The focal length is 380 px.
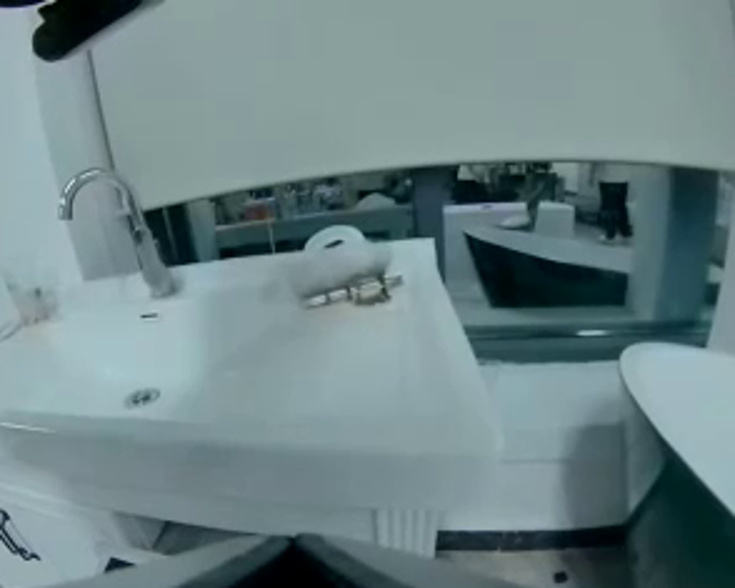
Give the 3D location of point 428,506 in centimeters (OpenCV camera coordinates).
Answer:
(4.2, 13.1, 21.3)

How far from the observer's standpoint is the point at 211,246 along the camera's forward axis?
132.6 centimetres

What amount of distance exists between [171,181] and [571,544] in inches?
55.95

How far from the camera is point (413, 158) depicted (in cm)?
79.4

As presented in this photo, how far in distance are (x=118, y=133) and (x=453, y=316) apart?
3.007 ft

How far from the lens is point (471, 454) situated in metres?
0.20

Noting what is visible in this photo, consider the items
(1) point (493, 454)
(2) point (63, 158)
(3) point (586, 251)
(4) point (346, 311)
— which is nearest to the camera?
(1) point (493, 454)

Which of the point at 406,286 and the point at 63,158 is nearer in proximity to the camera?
the point at 406,286

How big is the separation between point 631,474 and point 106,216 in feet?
4.07

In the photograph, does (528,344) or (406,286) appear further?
(528,344)

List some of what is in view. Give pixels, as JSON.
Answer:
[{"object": "white ceramic sink", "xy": [218, 374]}]

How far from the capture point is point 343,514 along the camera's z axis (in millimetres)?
264

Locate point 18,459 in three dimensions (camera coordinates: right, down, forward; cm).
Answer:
(-32.6, 15.1, 23.8)

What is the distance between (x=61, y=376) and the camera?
1.466 ft

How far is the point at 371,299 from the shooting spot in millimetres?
544

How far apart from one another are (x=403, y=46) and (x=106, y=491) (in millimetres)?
896

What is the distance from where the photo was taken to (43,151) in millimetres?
628

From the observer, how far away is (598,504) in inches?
32.43
